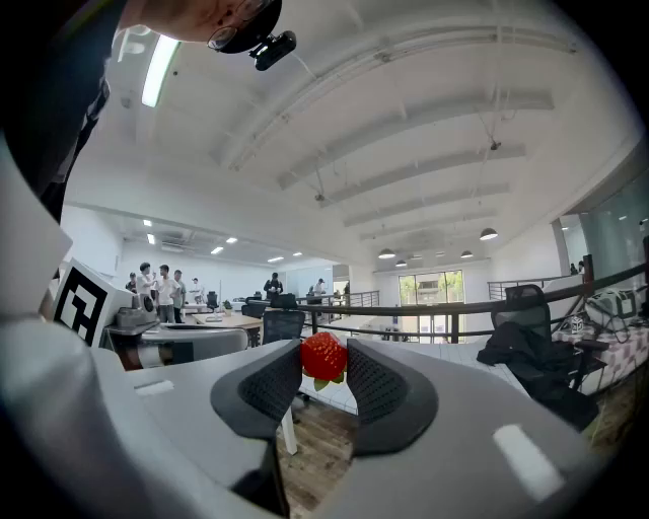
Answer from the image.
Based on this photo, what's the distance between the spot at (383, 251) and the spot at (315, 134) (m)?
3.62 m.
If you stretched a string from the spot at (354, 225) straight to the spot at (268, 329), how long would it be (m)?
4.78 m.
Find a red strawberry. Give the pixel, then the depth in m.
(325, 358), 0.09 m
